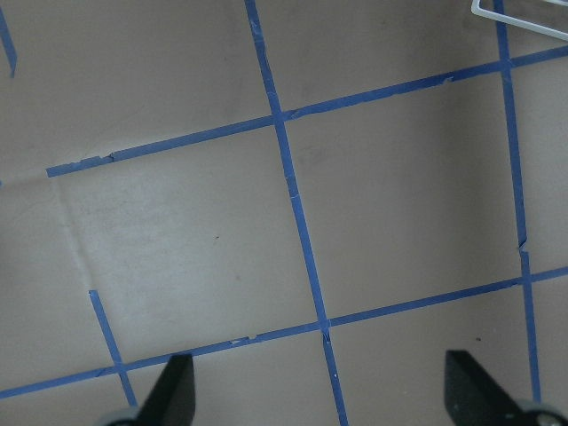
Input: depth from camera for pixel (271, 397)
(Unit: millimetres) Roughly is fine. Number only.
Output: 499
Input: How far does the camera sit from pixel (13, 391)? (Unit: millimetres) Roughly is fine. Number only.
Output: 489
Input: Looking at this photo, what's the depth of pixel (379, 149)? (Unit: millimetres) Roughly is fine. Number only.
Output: 434
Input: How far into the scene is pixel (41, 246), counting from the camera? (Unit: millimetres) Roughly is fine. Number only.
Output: 449
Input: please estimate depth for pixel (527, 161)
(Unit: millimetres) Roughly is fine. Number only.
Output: 440
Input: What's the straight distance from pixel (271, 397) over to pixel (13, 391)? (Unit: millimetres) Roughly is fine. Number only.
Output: 309
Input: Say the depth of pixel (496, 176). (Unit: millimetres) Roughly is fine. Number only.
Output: 443
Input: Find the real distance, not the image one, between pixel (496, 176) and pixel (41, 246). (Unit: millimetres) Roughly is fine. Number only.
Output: 502
